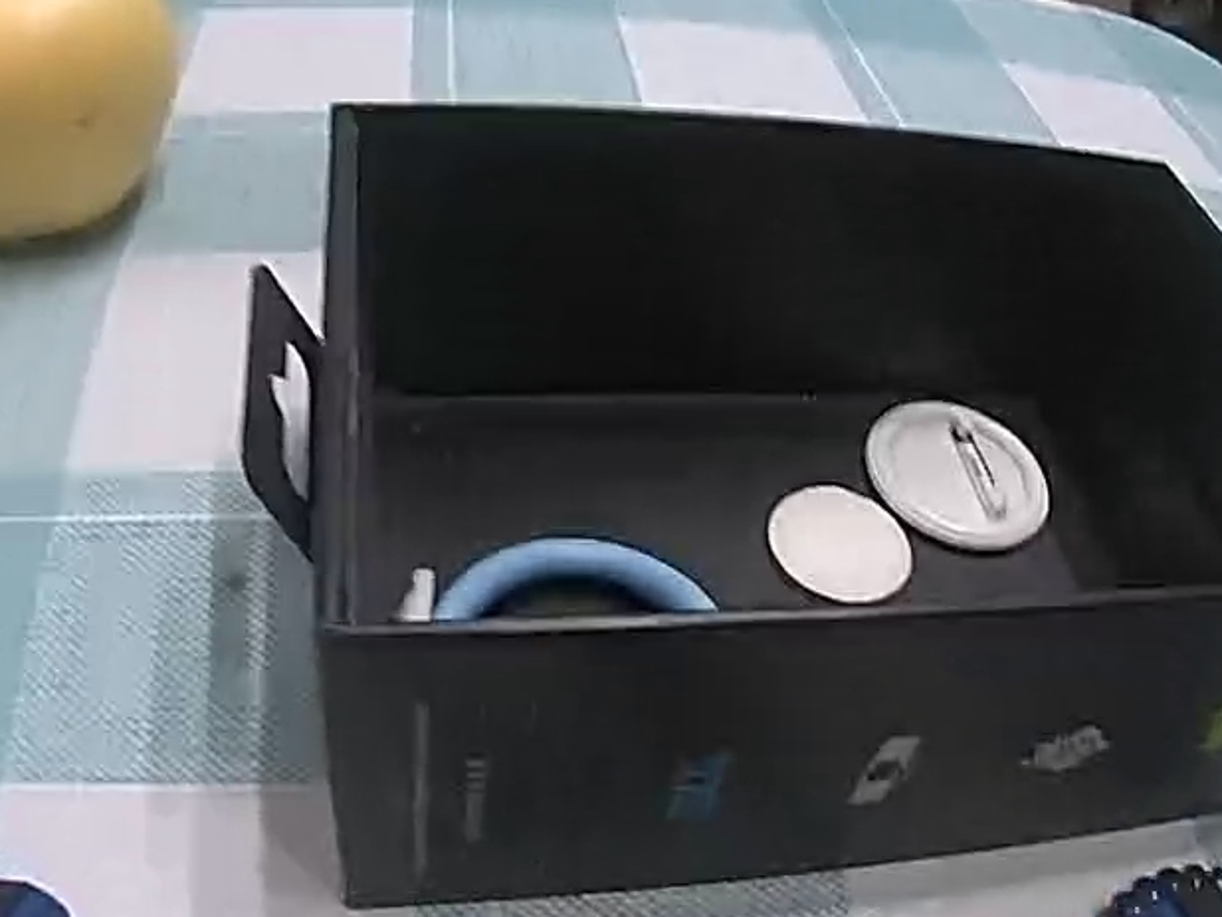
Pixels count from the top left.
A crop window starts centred on the image; to bring it closer to the yellow apple, should it slide left or right?
=> Left.
Suppose this photo were printed on window glass so it reads correctly from indoors. Seen from indoors, is the round badge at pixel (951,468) to the left or right of the yellow apple?
=> Right.
If we cropped this photo down to only its right half, would the round badge still be in it?
=> Yes.
